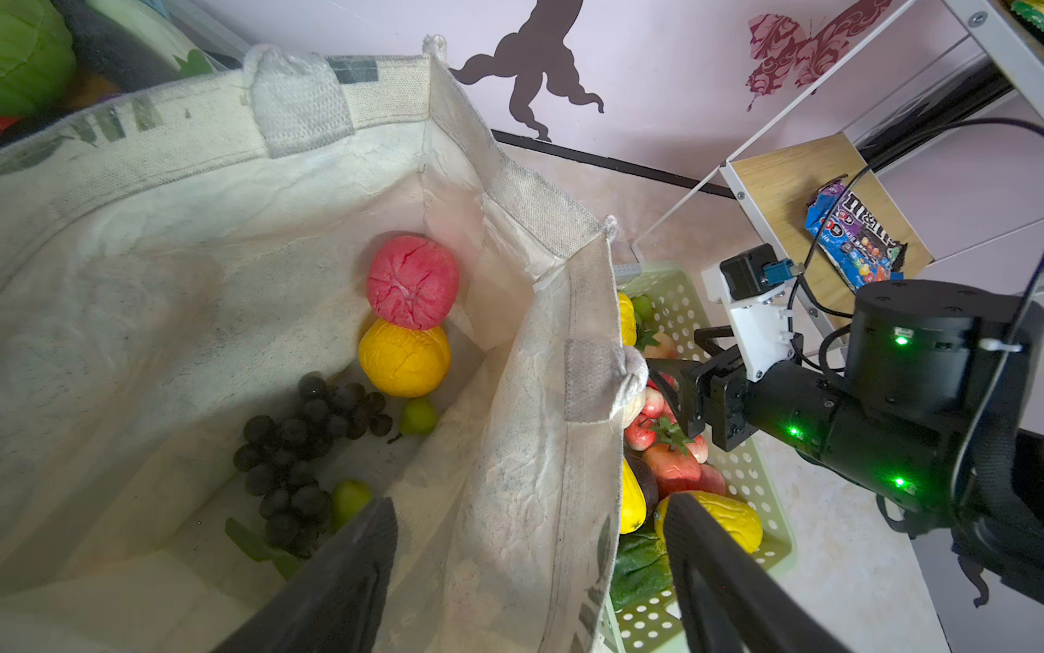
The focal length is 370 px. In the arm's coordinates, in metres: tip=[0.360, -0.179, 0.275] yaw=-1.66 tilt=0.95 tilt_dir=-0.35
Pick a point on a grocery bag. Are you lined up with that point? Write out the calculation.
Grocery bag: pixel (169, 294)
Where the gripper would land if it went straight down: (428, 503)
Error right in the picture ≈ -0.138 m
Error up in the picture ≈ 0.084 m
Picture right, in the arm's axes = (cos(yaw), sin(yaw)) = (cos(-1.66), sin(-1.66)) = (-0.089, -0.996)
Picture up, in the arm's axes = (-sin(yaw), cos(yaw)) = (0.996, -0.089)
Move = error right * picture right + error up * picture up = -0.138 * (-0.089, -0.996) + 0.084 * (0.996, -0.089) = (0.096, 0.130) m
New position = tip + move = (0.360, -0.179) + (0.096, 0.130) = (0.456, -0.049) m
Distance to move = sqrt(0.096^2 + 0.130^2) = 0.162 m
Lined up (within 0.02 m)? 0.162 >= 0.02, so no
